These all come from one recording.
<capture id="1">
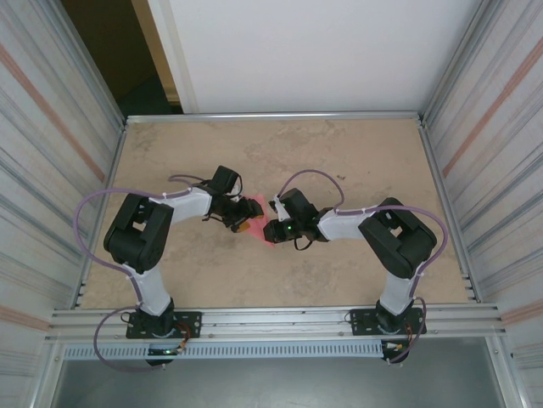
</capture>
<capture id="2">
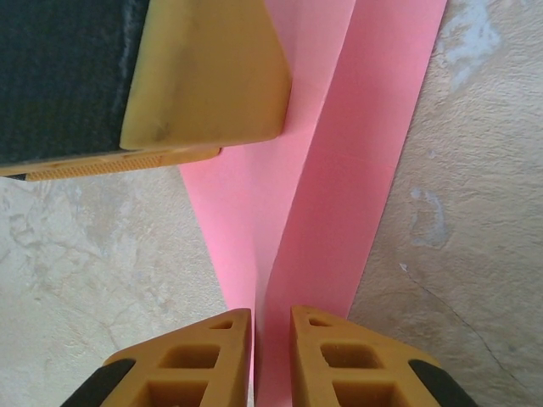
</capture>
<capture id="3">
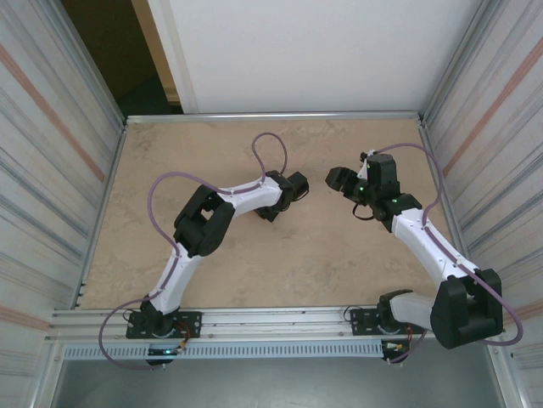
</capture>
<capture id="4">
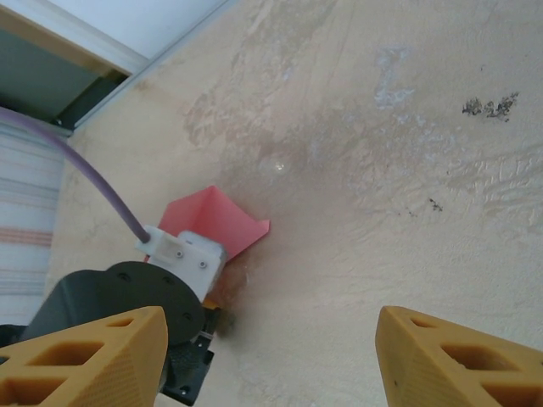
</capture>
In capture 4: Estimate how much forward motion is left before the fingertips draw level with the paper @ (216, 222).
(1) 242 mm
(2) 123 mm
1

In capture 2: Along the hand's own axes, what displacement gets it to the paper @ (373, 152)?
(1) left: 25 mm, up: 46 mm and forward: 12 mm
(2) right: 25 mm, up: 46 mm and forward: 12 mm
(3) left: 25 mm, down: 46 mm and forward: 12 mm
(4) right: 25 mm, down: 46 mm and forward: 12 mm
2

